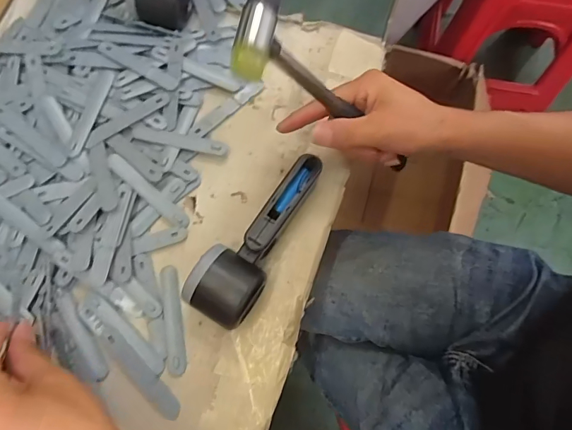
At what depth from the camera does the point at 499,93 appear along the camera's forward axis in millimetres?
1036

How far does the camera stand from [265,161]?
1.396 feet

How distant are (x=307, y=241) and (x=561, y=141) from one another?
24.6cm

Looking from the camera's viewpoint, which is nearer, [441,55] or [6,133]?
[6,133]

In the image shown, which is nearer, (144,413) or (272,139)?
(144,413)

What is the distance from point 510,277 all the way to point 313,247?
24.1 cm

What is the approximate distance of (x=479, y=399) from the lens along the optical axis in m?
0.437

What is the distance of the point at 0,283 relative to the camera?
1.215ft

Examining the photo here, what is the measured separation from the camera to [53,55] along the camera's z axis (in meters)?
0.421

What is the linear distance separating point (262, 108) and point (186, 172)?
0.338ft

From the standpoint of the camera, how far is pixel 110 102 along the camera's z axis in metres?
0.422

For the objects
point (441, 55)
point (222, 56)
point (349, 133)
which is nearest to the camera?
point (349, 133)

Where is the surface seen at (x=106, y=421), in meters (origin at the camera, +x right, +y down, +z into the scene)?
(-0.117, 0.134, 0.273)

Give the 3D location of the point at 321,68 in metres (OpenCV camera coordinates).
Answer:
(0.038, -0.154, 0.440)

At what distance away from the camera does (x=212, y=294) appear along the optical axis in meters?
0.345

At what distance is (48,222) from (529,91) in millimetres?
1073

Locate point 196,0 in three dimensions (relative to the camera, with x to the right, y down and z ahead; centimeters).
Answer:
(-9.7, -23.2, 45.4)

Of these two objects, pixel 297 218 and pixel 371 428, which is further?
pixel 371 428

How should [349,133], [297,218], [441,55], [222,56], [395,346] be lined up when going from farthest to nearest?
[441,55] → [395,346] → [222,56] → [297,218] → [349,133]

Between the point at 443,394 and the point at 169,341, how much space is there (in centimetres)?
29.9

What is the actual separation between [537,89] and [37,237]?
3.553 feet

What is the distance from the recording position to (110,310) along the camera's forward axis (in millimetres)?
376

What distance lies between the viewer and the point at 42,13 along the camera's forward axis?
46.4 cm
